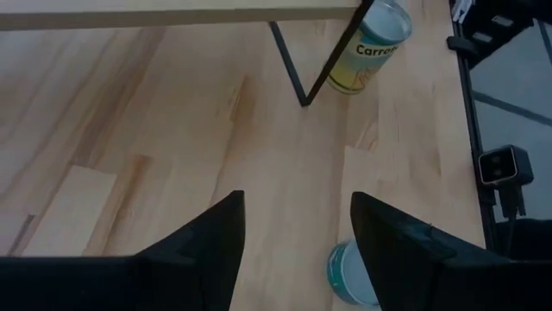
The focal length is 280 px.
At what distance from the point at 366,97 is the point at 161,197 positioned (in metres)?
0.290

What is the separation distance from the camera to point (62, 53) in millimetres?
302

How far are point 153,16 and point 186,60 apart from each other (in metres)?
0.171

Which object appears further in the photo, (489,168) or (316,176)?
(489,168)

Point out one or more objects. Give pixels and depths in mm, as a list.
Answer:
- teal can (349, 275): 256 mm

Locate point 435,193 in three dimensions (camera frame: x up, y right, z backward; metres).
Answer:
(-0.045, 0.200, -0.354)

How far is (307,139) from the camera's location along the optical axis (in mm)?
337

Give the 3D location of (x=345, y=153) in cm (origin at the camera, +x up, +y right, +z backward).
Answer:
(0.6, 8.3, -34.3)

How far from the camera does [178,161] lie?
0.288 m

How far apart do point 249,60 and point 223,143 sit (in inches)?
4.94

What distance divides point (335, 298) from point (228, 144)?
7.62 inches

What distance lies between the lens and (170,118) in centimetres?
30.4

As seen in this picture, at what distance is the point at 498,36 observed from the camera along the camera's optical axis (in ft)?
2.059

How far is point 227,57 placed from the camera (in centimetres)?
35.5

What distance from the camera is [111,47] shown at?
32.0cm

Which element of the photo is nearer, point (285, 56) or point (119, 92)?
point (119, 92)

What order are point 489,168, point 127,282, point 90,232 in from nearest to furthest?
point 127,282, point 90,232, point 489,168

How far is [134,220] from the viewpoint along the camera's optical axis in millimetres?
257
